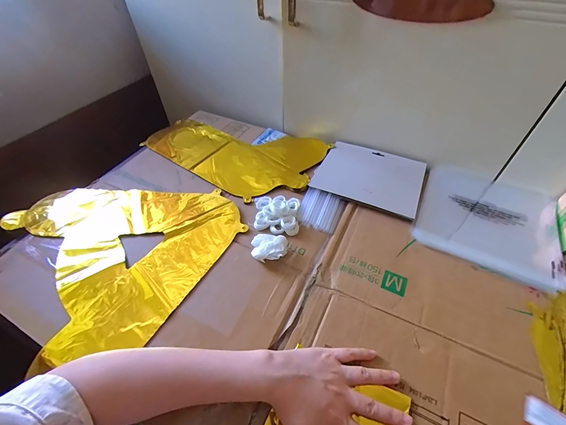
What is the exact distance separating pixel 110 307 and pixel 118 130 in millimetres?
923

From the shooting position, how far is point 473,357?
35.1 centimetres

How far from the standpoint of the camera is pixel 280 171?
1.898ft

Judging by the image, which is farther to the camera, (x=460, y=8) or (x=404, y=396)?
(x=460, y=8)

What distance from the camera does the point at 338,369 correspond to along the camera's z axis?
12.74 inches

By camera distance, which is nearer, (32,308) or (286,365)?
(286,365)

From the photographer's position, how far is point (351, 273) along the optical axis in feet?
1.40

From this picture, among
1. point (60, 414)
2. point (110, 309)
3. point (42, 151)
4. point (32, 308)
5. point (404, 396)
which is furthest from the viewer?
point (42, 151)

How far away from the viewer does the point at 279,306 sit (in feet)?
1.30

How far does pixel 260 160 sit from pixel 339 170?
0.17 m

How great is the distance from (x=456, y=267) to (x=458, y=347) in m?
0.12

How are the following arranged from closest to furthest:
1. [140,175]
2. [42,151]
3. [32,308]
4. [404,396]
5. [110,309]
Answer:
[404,396] < [110,309] < [32,308] < [140,175] < [42,151]

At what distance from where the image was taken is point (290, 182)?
21.74 inches

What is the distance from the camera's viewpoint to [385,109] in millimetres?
630

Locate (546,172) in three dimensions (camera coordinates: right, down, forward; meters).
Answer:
(0.512, -0.078, 0.547)

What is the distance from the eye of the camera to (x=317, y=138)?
0.67 m

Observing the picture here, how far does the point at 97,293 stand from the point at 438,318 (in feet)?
1.59

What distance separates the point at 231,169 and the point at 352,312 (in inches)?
14.54

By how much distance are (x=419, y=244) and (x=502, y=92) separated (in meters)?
0.42

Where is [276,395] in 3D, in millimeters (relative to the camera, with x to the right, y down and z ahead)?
(-6, 191, 293)

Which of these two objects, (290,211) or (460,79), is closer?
(290,211)

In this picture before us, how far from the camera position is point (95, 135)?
39.54 inches

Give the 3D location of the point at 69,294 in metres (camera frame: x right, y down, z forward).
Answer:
(-0.309, 0.118, 0.407)
